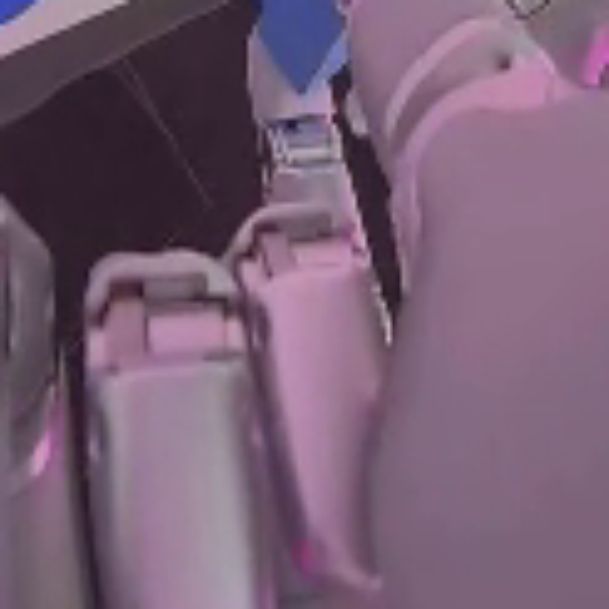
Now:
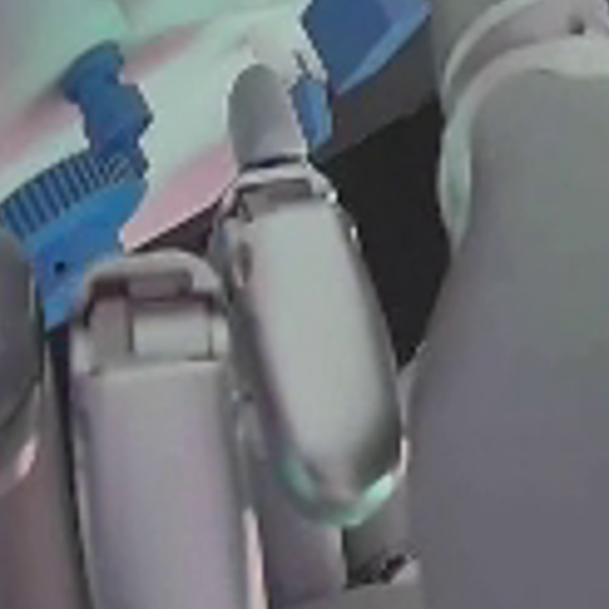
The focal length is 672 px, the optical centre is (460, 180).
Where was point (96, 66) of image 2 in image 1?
out of view
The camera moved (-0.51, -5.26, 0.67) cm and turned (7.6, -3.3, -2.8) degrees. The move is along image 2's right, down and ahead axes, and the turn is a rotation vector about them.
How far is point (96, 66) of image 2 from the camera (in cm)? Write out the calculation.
Match in image 1: out of view, so can't triangulate
Depth ≈ 12.2 cm
